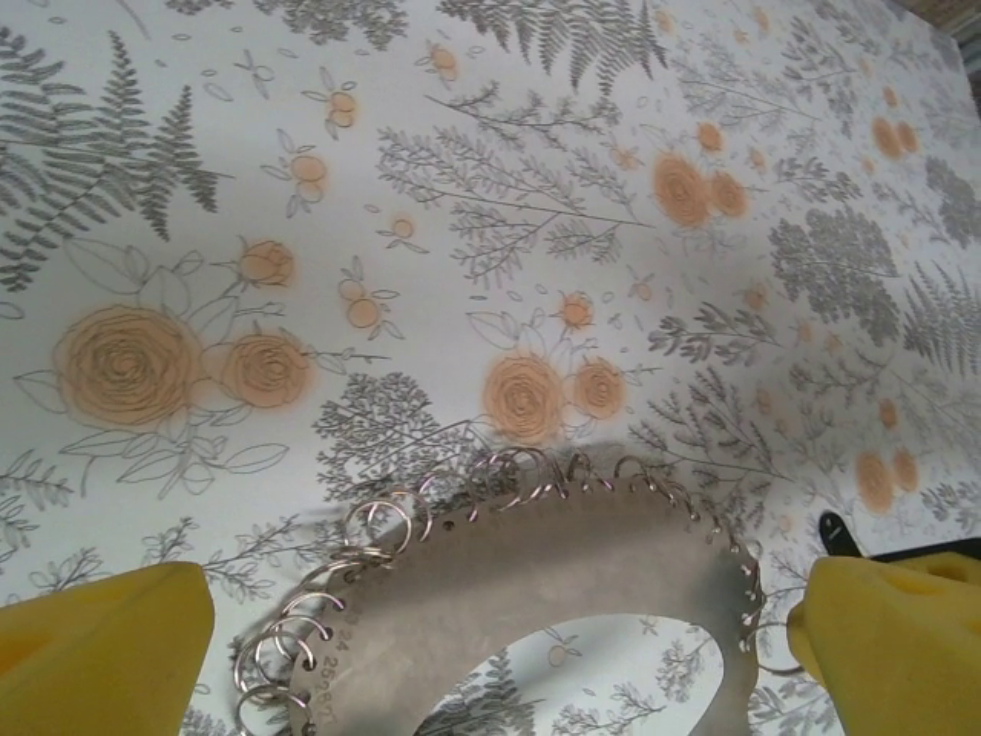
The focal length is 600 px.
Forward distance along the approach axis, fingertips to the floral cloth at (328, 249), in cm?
15.8 cm

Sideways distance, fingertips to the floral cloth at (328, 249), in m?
0.067 m left

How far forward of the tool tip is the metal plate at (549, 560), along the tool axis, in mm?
108 mm

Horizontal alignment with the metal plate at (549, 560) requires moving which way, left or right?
right

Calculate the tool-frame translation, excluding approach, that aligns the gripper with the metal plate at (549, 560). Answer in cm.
1.9 cm right; 9.8 cm down

